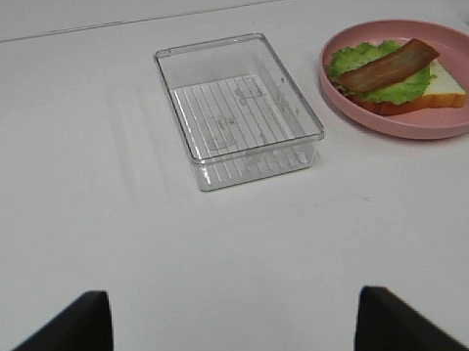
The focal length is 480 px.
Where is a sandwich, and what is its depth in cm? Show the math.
Position in the image: (389, 79)
Edges: (332, 83), (447, 71)
Size in pixels = √((447 − 332)² + (83 − 71)²) = 116 px
Real size ≈ 13.7 cm
Distance from the camera = focal length × real size ÷ size in pixels = 480 × 13.7 ÷ 116 = 56.7 cm
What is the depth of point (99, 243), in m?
0.438
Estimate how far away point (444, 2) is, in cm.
72.1
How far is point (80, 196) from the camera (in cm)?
47.5
